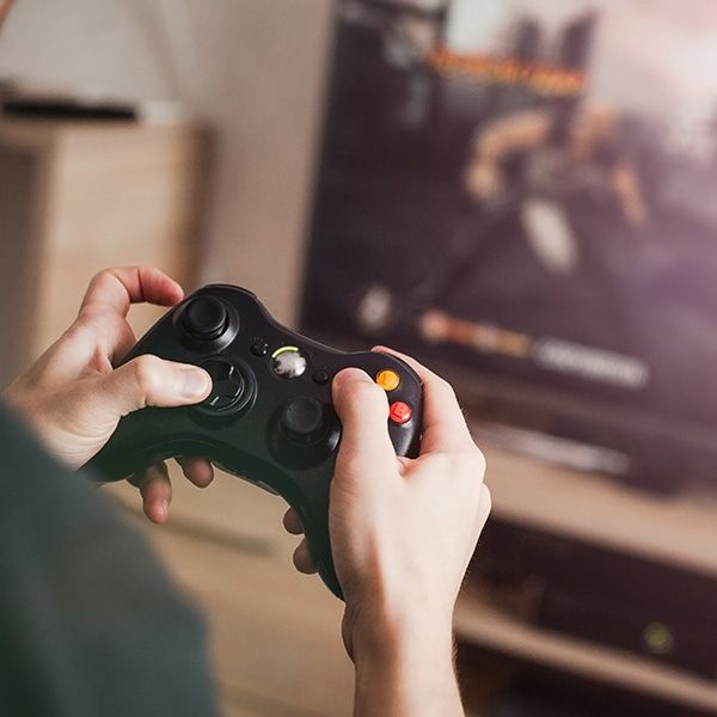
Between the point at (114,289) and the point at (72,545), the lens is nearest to the point at (72,545).
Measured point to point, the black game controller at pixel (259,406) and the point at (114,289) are 9.1 centimetres apart.
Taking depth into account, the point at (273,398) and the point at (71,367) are 9.0 centimetres apart.
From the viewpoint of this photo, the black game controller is 84.2 centimetres away.
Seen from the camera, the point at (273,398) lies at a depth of 84.8 centimetres.
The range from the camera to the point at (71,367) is 83.7 centimetres.
